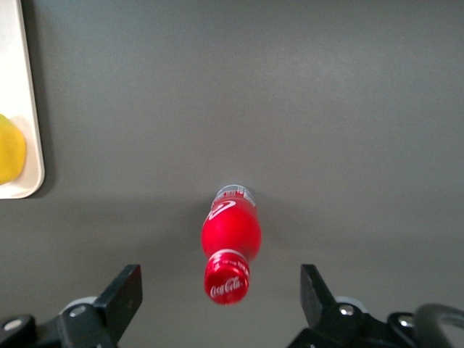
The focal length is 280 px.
[INFO] claw alignment to the yellow lemon: left by 9.6 inches / up by 2.9 inches
[INFO] tool tip to the bottle along axis: 1.9 inches
[INFO] estimated depth of the yellow lemon: 12.3 inches
